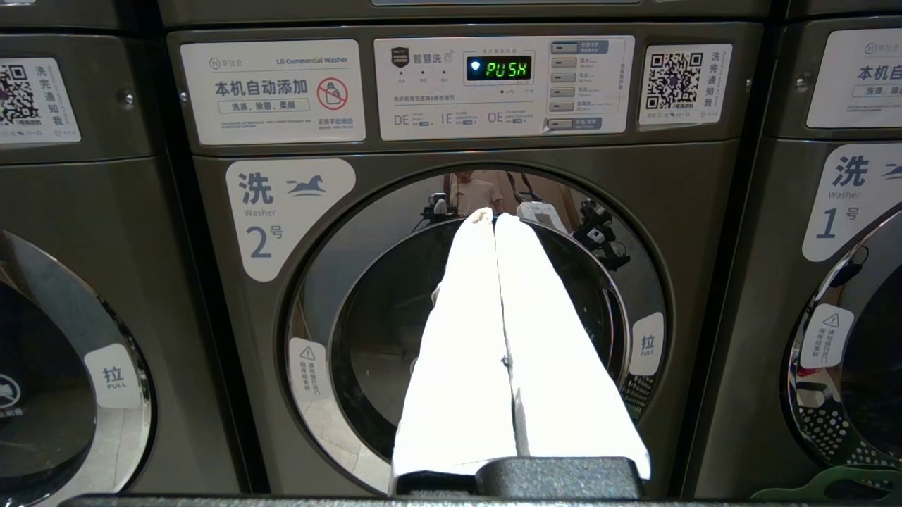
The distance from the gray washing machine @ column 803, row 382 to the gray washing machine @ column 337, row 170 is 711 mm.
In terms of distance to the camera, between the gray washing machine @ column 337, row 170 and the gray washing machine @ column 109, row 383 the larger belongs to the gray washing machine @ column 109, row 383.
